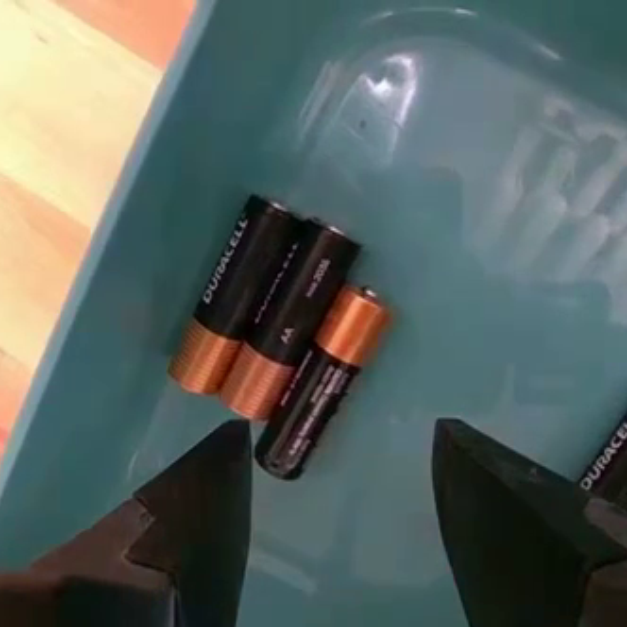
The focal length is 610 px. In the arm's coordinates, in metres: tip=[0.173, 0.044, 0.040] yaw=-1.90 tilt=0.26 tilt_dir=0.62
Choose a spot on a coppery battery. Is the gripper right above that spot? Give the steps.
Coppery battery: pixel (306, 284)
Spot straight below the gripper: (361, 383)
Gap right in the picture ≈ -0.012 m
Gap up in the picture ≈ 0.026 m
Picture right, in the arm's axes = (cos(yaw), sin(yaw)) = (cos(-1.90), sin(-1.90)) = (-0.323, -0.946)
Picture up, in the arm's axes = (-sin(yaw), cos(yaw)) = (0.946, -0.323)
Move = gap right × picture right + gap up × picture up = -0.012 × (-0.323, -0.946) + 0.026 × (0.946, -0.323) = (0.028, 0.003) m
New position = tip + move = (0.173, 0.044) + (0.028, 0.003) = (0.201, 0.047) m
Length of the move = √(0.028² + 0.003²) = 0.028 m
Lined up (within 0.02 m)? 0.028 ≥ 0.02, so no
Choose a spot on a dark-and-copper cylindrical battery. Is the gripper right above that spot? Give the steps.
Dark-and-copper cylindrical battery: pixel (357, 320)
Spot straight below the gripper: (361, 383)
Gap right in the picture ≈ 0.000 m
Gap up in the picture ≈ 0.018 m
Picture right, in the arm's axes = (cos(yaw), sin(yaw)) = (cos(-1.90), sin(-1.90)) = (-0.323, -0.946)
Picture up, in the arm's axes = (-sin(yaw), cos(yaw)) = (0.946, -0.323)
Move = gap right × picture right + gap up × picture up = 0.000 × (-0.323, -0.946) + 0.018 × (0.946, -0.323) = (0.017, -0.006) m
New position = tip + move = (0.173, 0.044) + (0.017, -0.006) = (0.190, 0.038) m
Length of the move = √(0.017² + (-0.006)²) = 0.018 m
Lined up (within 0.02 m)? 0.018 < 0.02, so yes
